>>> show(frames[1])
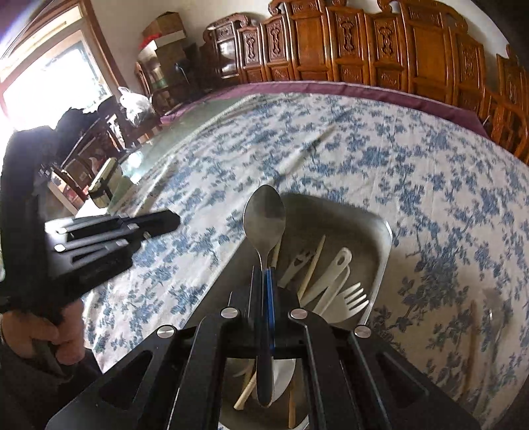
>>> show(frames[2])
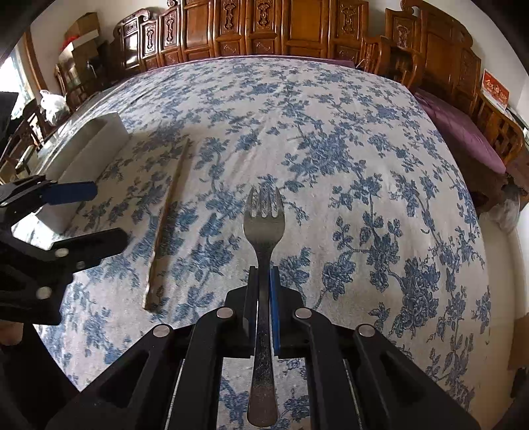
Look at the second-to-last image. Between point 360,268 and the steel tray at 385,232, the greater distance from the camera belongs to point 360,268.
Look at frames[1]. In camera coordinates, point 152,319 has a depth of 20.8 centimeters.
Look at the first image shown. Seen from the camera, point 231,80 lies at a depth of 133.4 centimeters.
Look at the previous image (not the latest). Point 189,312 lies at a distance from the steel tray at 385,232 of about 21.8 centimeters.
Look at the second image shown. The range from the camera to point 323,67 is 40.5 centimeters.
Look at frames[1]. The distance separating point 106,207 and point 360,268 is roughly 58.2 centimeters.
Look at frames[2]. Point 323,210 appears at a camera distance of 17.2 centimeters.
